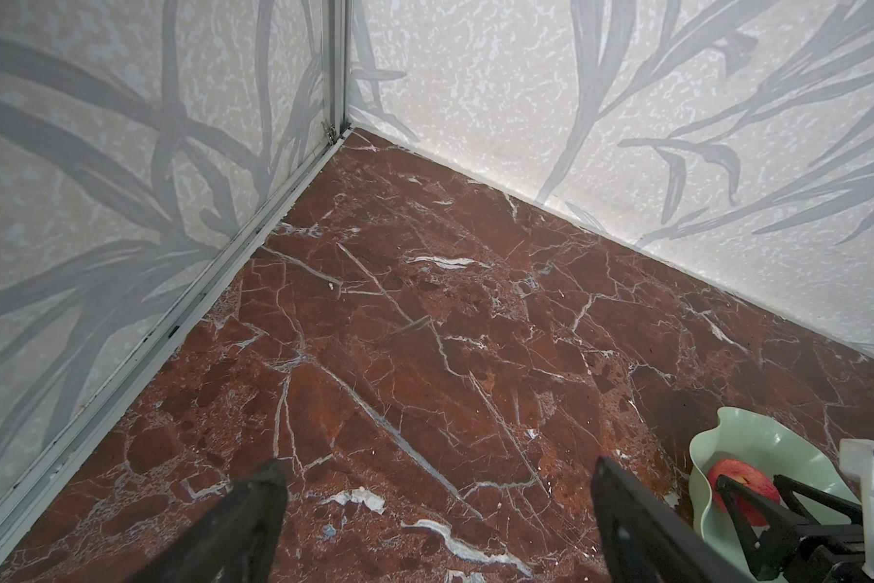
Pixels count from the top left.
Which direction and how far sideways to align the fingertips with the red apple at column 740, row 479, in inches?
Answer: Probably 12.7 in right.
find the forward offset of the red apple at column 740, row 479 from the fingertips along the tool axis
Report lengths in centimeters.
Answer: Looks like 16.0 cm.
